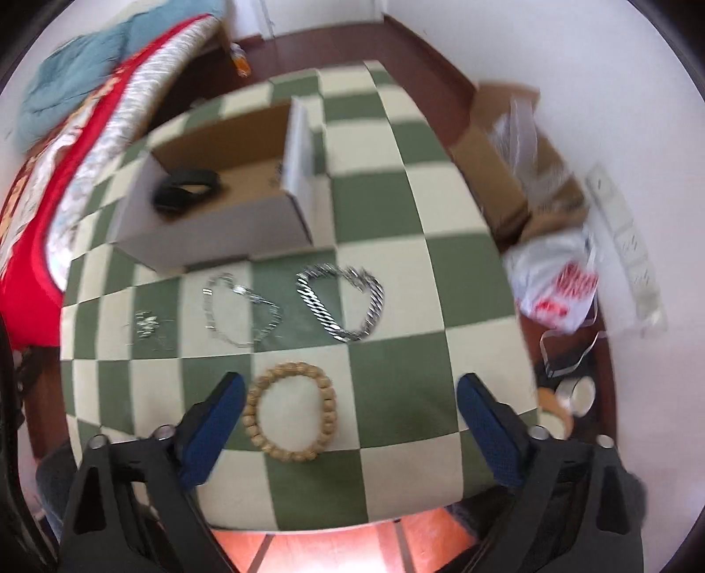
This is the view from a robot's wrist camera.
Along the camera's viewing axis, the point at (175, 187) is 216mm out.
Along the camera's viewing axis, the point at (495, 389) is 188mm out.
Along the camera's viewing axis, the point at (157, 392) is 204mm out.
